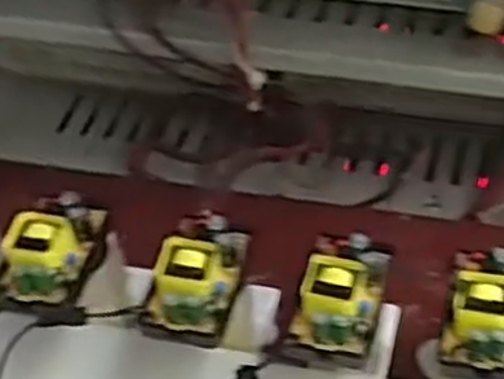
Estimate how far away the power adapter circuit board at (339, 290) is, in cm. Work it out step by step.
Endpoints: (356, 232), (325, 358)
True size ≈ 6.2 cm
Size in the image = sqrt((356 - 325)^2 + (358 - 232)^2) = 130 px
Focal length ≈ 920 px
Distance = focal length * true size / size in the image = 920 * 6.2 / 130 = 43.9 cm
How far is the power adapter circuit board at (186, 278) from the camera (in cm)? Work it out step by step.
Endpoints: (218, 214), (176, 339)
True size ≈ 6.5 cm
Size in the image = sqrt((218 - 176)^2 + (339 - 214)^2) = 132 px
Distance = focal length * true size / size in the image = 920 * 6.5 / 132 = 45.3 cm
